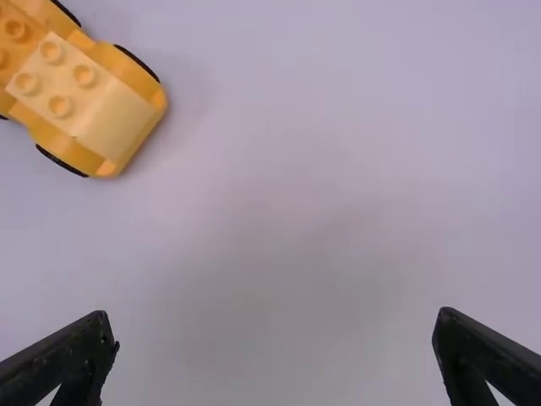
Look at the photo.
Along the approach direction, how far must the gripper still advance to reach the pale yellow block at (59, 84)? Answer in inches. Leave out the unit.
2.9
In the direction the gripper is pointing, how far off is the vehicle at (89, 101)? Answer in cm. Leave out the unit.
7.3
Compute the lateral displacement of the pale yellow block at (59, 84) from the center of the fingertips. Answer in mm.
left by 88
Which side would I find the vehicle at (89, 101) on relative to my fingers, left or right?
left
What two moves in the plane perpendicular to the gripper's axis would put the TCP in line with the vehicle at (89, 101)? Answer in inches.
left by 3.1 / up by 2.1
